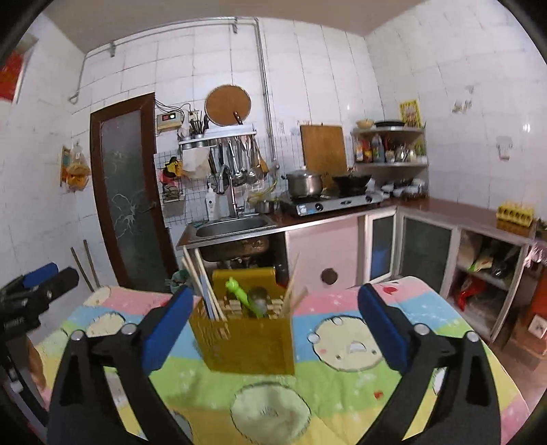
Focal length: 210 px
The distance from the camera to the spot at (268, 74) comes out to 1.49 m.
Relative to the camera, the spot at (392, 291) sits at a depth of 0.44 m.
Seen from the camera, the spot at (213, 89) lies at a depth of 1.40 m.
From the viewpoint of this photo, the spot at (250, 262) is 1.58 m away.
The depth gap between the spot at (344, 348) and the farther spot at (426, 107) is 1.01 m.
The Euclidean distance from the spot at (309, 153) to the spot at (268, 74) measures 0.80 m.
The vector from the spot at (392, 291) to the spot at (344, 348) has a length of 0.21 m.
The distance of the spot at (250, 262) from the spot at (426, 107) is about 2.10 m.
